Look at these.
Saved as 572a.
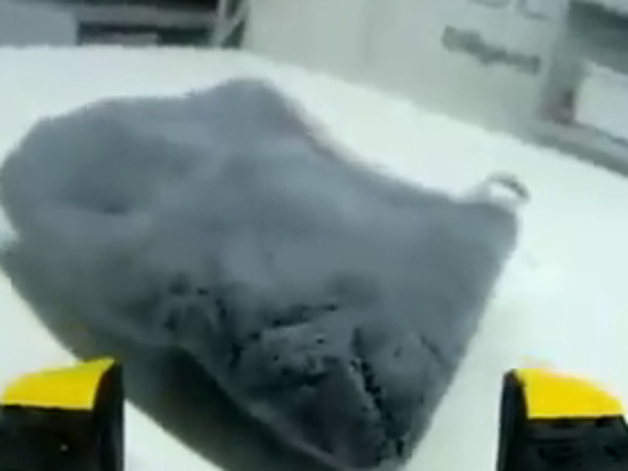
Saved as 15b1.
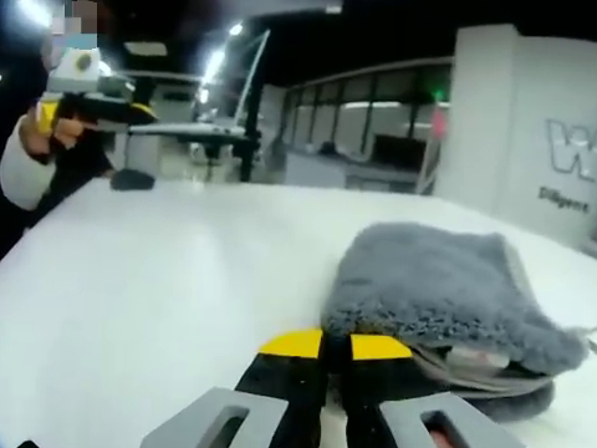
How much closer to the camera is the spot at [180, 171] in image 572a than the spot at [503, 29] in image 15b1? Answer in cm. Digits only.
128.2
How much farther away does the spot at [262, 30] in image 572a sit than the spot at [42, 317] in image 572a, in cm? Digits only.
245.1
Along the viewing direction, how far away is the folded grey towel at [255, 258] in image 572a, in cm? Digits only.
16.1
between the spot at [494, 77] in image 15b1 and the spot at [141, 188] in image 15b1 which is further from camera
spot at [494, 77] in image 15b1
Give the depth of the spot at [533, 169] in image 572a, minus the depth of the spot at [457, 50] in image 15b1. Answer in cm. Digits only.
-132.6
